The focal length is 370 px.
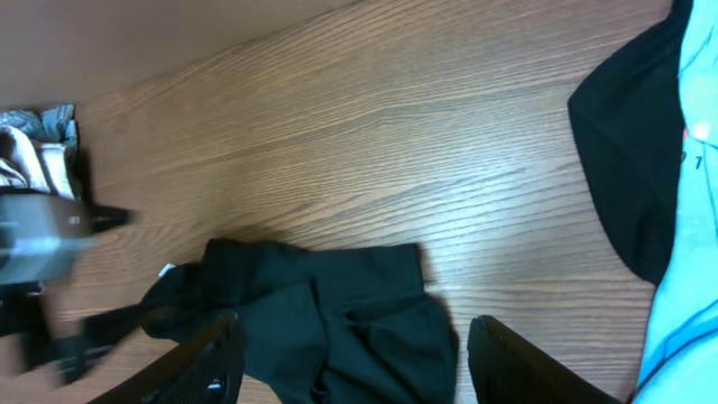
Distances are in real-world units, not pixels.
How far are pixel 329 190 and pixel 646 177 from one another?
34.1cm

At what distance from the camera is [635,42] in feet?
1.179

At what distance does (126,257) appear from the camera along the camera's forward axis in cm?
60.5

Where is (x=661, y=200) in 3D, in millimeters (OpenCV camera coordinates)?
(288, 0, 339)

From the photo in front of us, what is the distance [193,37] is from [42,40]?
0.178 m

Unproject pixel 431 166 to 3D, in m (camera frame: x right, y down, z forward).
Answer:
(0.090, -0.040, 0.431)

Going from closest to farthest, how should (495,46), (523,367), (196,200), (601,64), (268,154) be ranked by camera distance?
(523,367)
(601,64)
(495,46)
(268,154)
(196,200)

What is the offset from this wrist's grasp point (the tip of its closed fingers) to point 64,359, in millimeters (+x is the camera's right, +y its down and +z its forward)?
(-201, 76, 155)

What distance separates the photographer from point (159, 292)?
1.644 ft

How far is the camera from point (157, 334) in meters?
0.524

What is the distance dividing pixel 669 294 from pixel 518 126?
213 mm

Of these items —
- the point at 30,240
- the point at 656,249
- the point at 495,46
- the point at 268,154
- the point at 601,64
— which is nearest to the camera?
the point at 30,240

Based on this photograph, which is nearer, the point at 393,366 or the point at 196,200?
the point at 393,366

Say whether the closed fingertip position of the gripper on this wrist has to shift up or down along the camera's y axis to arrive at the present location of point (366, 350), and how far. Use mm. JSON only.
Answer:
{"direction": "down", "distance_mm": 139}

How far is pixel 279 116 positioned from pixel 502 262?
345 millimetres

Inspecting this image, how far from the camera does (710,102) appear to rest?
331mm

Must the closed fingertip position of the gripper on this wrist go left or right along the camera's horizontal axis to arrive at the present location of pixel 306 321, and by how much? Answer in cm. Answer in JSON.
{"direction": "left", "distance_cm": 6.0}

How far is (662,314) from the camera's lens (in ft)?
1.108

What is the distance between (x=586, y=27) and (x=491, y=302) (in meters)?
0.310

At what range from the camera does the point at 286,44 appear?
1.695 ft

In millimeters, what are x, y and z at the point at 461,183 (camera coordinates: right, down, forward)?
(122, -19, 418)

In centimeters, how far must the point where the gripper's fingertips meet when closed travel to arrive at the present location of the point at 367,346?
35.8

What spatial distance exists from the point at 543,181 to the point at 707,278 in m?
0.159

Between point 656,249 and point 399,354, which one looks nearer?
point 656,249

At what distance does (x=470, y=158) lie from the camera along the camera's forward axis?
1.365 ft

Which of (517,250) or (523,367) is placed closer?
(523,367)

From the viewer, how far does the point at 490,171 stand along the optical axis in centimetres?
40.7
